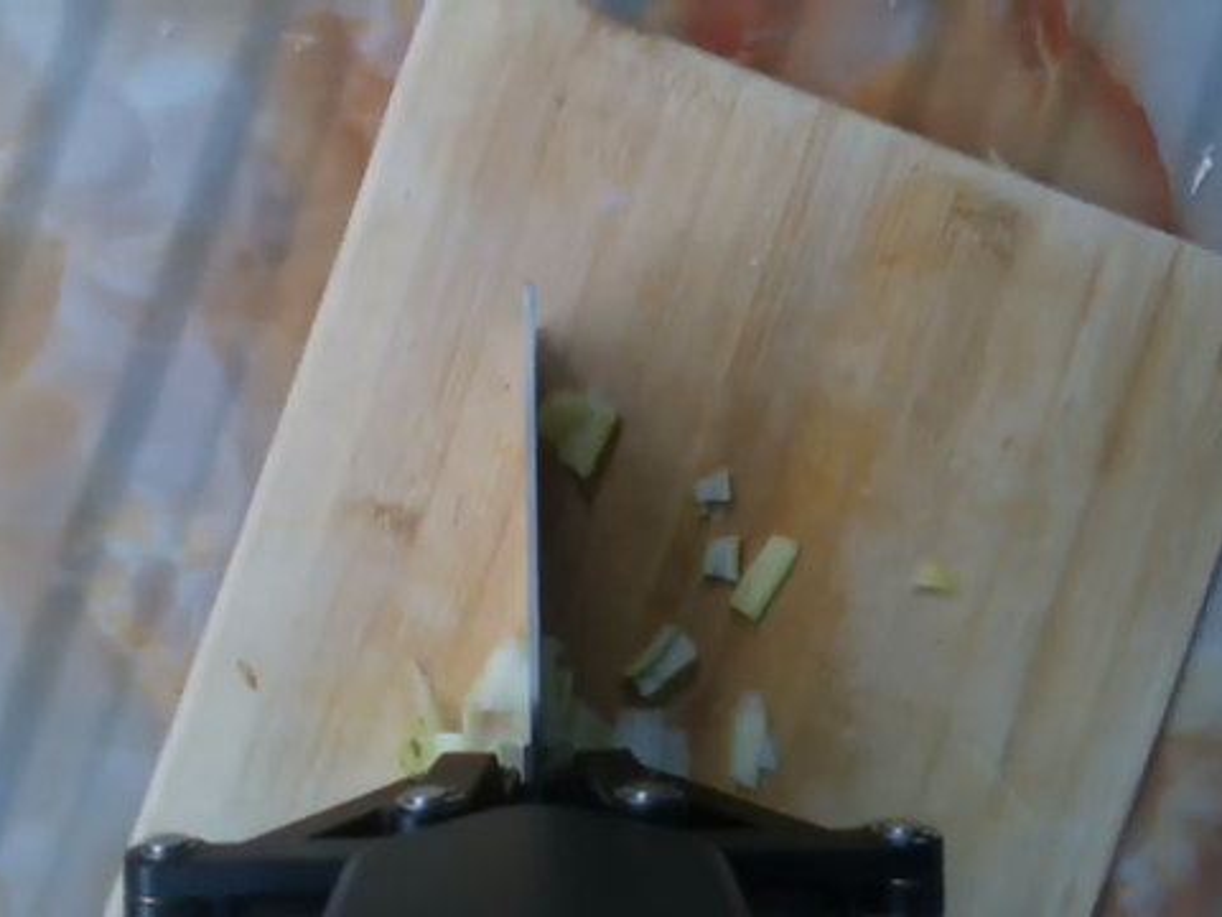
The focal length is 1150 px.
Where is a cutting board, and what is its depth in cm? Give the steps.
Pixel: (966, 368)
Opposite edges: (291, 394), (1163, 701)
Size in pixels = √((1163 − 291)² + (701 − 394)²) = 924 px
True size ≈ 23.3 cm
Depth = focal length × true size / size in pixels = 1150 × 23.3 / 924 = 29.0 cm
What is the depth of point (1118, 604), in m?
0.295
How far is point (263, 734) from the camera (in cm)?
27.0
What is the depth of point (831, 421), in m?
0.284
